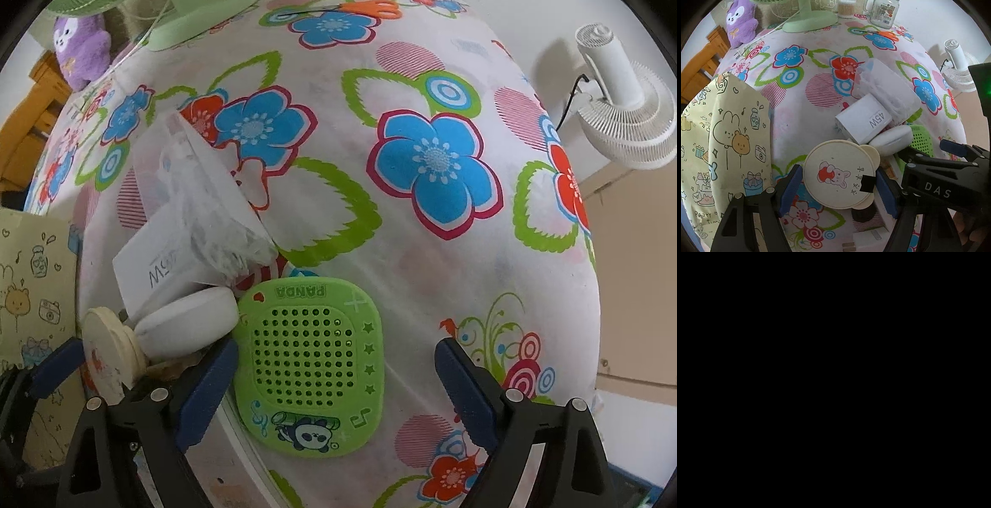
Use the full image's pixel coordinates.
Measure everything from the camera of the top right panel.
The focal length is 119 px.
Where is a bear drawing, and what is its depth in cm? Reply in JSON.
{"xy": [839, 175], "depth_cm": 11.1}
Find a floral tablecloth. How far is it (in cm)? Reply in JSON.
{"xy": [807, 116], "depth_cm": 15.7}
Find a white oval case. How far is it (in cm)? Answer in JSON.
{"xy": [890, 139], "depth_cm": 11.9}
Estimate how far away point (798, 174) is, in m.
0.103
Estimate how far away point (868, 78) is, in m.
0.134
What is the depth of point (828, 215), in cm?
12.7
